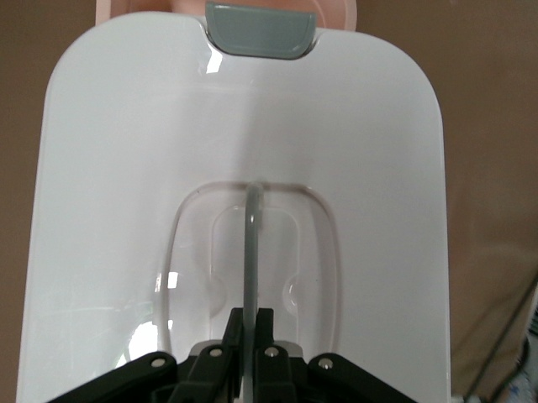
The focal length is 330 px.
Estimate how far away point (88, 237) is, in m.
0.168
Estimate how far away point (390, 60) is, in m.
0.190
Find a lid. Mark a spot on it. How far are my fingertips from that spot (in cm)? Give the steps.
Where the fingertips would meet: at (251, 328), depth ≈ 16.4 cm
Lid: at (127, 168), depth ≈ 17.7 cm
Forward = object depth − fingertip depth = 17.7 − 16.4 = 1.3 cm
Right of the fingertips ≈ -6.8 cm
Down from the fingertips ≈ -8.2 cm
Straight-line distance = √(forward² + right² + down²) = √(1.3² + (-6.8)² + (-8.2)²) = 10.7 cm
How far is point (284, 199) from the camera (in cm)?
19.5
